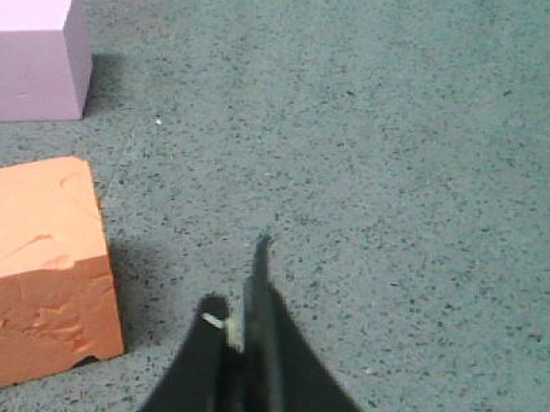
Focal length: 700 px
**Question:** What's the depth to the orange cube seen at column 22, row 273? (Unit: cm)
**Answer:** About 24 cm

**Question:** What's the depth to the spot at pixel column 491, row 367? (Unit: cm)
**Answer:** About 29 cm

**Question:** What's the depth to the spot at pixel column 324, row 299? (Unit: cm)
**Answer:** About 31 cm

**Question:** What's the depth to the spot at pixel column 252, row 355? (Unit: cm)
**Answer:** About 10 cm

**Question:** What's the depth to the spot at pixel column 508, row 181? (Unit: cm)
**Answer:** About 37 cm

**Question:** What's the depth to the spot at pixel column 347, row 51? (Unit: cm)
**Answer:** About 46 cm

